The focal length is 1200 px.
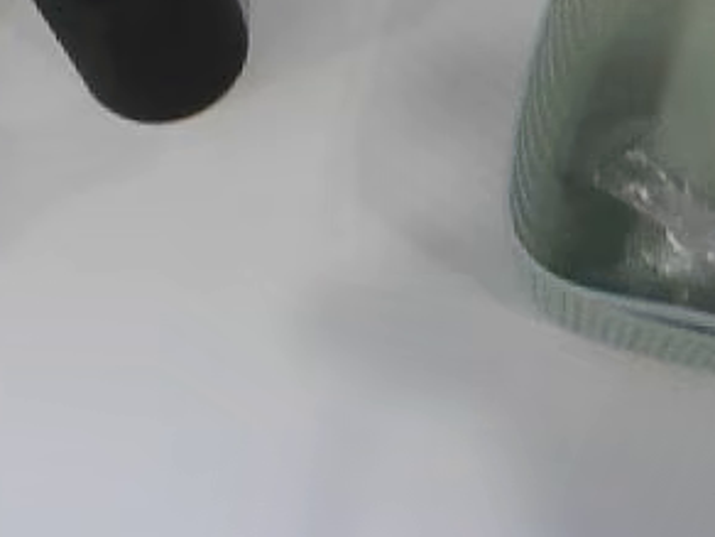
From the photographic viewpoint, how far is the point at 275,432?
1.610ft

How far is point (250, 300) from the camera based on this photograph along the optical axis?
1.680ft

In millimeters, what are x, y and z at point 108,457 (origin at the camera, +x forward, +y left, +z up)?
(495, 104, -79)

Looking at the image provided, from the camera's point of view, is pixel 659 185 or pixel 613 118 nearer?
pixel 659 185

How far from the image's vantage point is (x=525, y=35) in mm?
542

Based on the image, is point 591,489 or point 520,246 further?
point 591,489

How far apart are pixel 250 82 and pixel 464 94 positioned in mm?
96

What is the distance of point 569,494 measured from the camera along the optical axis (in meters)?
0.470

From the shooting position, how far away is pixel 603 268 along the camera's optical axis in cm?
48.6

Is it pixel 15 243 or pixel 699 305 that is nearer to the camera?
pixel 699 305

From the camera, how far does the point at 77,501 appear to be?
0.490 metres

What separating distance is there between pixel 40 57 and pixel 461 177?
8.13 inches

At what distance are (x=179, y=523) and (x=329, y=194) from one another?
0.154 m

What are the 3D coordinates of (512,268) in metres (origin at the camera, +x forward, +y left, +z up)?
(0.504, -0.065, 0.000)

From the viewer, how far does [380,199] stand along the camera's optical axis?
0.522 meters

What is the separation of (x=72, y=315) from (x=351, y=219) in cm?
12.8

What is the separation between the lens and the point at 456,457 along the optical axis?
48.0cm

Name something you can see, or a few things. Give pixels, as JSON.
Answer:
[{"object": "crumpled clear plastic sheet", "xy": [701, 214]}]
